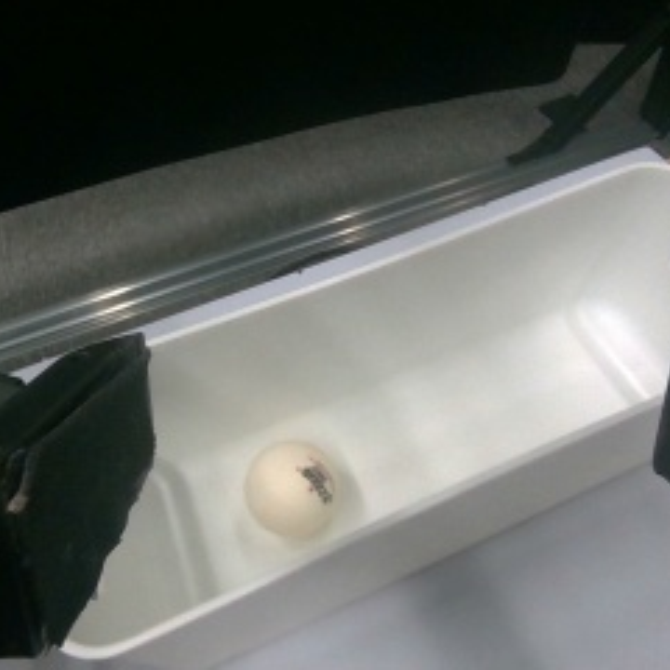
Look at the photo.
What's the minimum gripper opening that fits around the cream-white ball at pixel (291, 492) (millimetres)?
roughly 39mm

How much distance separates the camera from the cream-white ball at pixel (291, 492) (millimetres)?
roughly 259mm

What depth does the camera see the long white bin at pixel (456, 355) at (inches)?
roughly 12.2in

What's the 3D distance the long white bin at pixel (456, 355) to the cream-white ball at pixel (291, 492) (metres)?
roughly 0.110m

